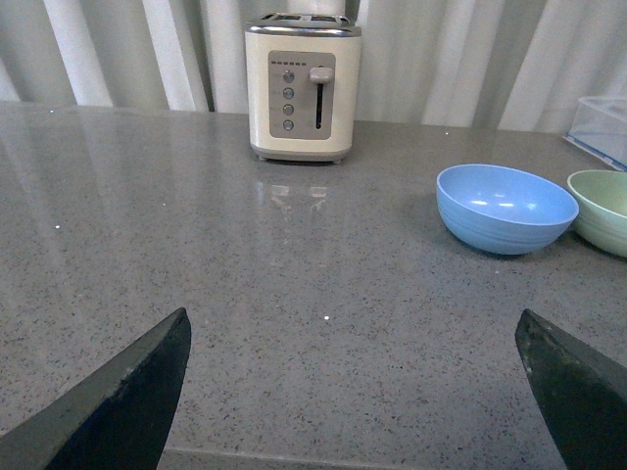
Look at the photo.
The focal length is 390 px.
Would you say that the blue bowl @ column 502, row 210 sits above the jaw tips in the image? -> Yes
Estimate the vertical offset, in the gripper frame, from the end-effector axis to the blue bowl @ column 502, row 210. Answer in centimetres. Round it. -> Down 12 centimetres
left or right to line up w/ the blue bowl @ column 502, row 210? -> Right
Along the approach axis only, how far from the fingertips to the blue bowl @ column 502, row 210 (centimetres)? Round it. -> 32 centimetres
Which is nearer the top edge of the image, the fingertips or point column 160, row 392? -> The fingertips
